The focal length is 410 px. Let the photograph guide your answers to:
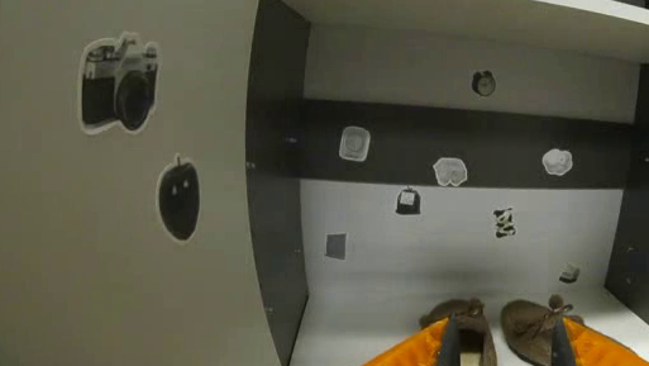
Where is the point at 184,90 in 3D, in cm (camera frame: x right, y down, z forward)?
(-7.2, -4.6, 18.7)

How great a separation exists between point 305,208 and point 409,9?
1.136 feet

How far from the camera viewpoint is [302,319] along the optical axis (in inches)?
21.93

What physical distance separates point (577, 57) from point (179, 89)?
0.518m

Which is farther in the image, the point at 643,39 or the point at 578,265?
the point at 578,265

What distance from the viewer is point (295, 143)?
529 mm

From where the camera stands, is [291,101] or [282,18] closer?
[282,18]

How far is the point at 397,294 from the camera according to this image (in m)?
0.608

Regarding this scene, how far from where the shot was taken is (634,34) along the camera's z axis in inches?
10.84

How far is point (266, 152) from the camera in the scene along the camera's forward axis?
38.9cm

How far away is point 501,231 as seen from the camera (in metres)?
0.548

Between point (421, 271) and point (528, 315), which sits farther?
point (421, 271)

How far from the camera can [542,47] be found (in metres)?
0.460

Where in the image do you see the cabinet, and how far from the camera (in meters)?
[507,8], 0.288 meters

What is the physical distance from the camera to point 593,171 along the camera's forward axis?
493 millimetres

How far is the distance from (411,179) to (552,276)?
0.293m

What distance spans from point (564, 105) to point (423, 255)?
0.326 metres

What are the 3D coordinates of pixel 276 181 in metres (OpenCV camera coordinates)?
(-0.053, -0.001, 0.441)
